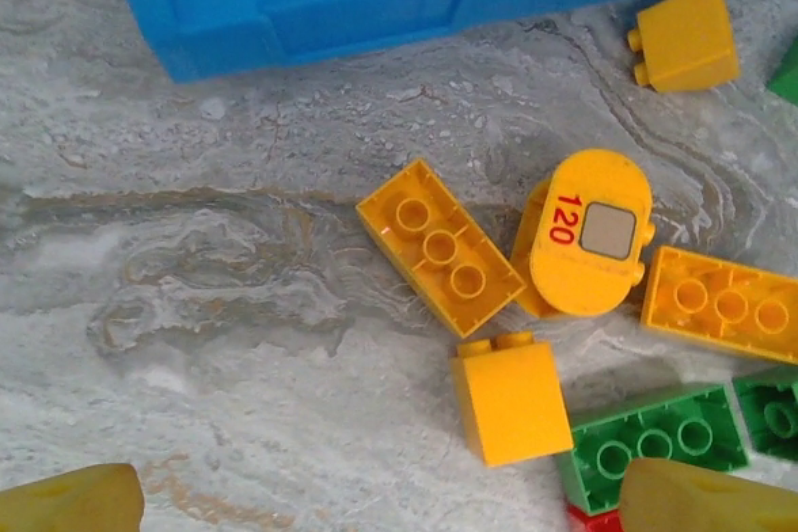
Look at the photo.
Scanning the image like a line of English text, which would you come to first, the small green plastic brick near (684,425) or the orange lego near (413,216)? the orange lego
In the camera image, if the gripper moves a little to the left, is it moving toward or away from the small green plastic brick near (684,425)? away from
